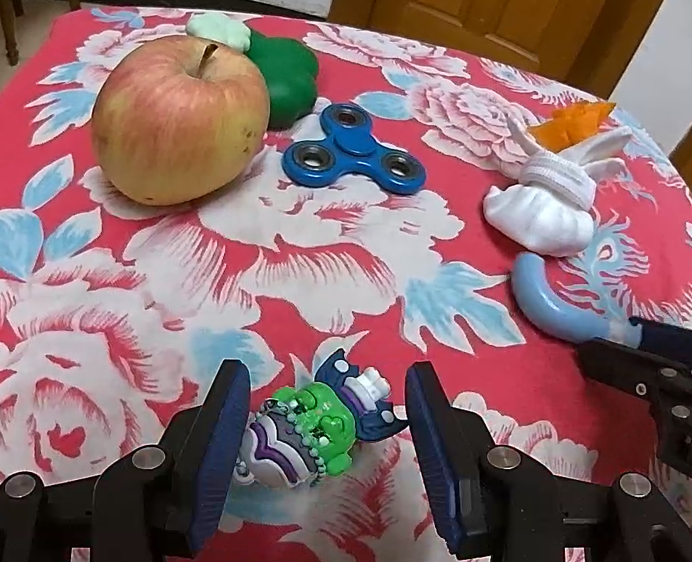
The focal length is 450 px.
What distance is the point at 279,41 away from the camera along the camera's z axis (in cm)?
24.6

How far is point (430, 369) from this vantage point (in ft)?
0.372

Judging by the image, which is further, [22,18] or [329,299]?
[22,18]

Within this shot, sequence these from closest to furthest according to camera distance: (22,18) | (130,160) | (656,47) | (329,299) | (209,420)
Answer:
1. (209,420)
2. (130,160)
3. (329,299)
4. (656,47)
5. (22,18)

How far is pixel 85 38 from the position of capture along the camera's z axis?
0.259m

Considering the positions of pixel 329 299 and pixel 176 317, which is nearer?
pixel 176 317

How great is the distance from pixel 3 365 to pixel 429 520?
0.527ft

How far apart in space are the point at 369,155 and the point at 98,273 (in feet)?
0.468

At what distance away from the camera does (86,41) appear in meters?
0.257

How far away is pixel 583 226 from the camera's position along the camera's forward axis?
197 mm

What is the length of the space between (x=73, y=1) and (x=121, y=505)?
1890mm

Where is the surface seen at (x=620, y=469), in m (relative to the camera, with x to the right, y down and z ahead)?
(0.120, 0.084, 0.157)

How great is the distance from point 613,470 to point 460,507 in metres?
0.135

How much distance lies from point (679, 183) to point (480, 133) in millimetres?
238

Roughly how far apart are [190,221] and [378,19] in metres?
1.668

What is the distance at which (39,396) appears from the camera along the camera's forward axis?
0.126m

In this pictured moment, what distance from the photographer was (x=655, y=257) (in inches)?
9.89

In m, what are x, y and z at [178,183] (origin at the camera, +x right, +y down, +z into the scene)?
(-0.062, -0.036, 0.157)

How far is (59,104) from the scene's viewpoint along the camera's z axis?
0.210 metres

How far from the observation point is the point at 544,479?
7.2 centimetres

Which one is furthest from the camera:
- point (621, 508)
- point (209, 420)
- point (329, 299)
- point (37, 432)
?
point (329, 299)

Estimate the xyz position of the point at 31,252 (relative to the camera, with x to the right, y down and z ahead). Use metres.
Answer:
(-0.132, -0.010, 0.155)

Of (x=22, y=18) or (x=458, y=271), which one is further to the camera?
(x=22, y=18)
